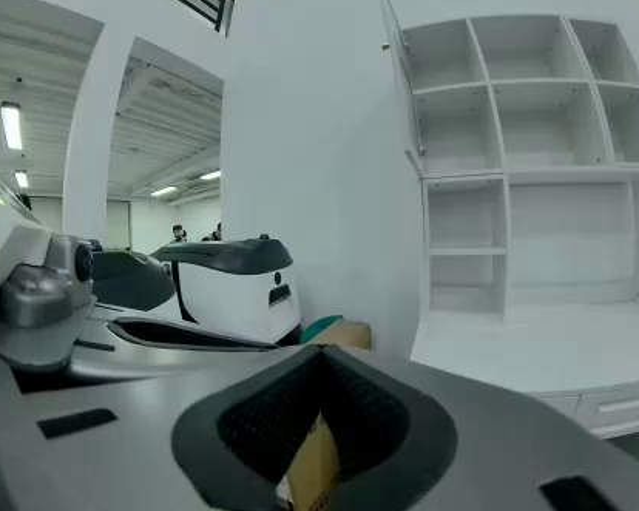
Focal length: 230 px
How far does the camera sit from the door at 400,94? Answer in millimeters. 452 mm
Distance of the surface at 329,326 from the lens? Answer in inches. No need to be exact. 40 in
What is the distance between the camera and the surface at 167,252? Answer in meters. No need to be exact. 0.84 m
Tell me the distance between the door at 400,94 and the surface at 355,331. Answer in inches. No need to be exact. 34 in
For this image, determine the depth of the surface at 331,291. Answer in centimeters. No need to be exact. 119 cm
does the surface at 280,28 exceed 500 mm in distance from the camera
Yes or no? Yes
